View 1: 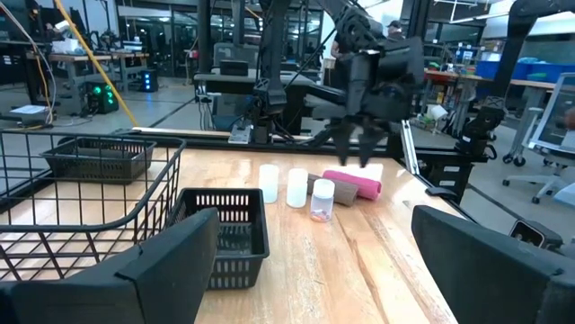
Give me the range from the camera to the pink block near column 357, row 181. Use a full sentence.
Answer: The pink block near column 357, row 181 lies at roughly 537 mm from the camera.
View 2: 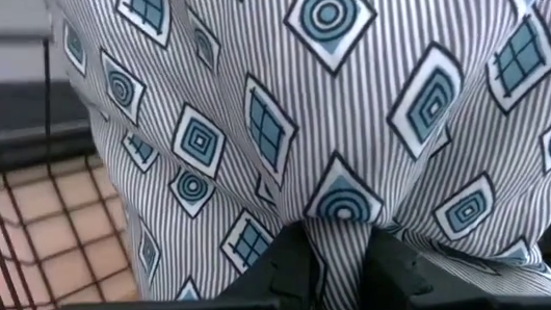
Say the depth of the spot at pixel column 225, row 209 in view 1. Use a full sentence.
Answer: The depth of the spot at pixel column 225, row 209 in view 1 is 422 mm.
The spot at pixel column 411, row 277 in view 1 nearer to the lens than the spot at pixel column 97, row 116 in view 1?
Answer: Yes.
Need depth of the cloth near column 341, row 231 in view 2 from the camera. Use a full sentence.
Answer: The camera is separated from the cloth near column 341, row 231 in view 2 by 77 mm.
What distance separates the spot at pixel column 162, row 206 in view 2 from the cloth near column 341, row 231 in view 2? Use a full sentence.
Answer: The vector from the spot at pixel column 162, row 206 in view 2 to the cloth near column 341, row 231 in view 2 has a length of 53 mm.
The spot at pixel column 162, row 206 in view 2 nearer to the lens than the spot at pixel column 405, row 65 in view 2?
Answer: No.
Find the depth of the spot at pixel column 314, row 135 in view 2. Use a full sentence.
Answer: The range from the camera to the spot at pixel column 314, row 135 in view 2 is 72 mm.
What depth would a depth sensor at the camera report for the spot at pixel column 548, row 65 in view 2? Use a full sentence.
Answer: The spot at pixel column 548, row 65 in view 2 is at a depth of 77 mm.
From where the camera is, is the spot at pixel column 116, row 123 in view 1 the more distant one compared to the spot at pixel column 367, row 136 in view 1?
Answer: Yes.
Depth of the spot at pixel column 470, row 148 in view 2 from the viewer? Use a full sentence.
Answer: The depth at the spot at pixel column 470, row 148 in view 2 is 83 mm.
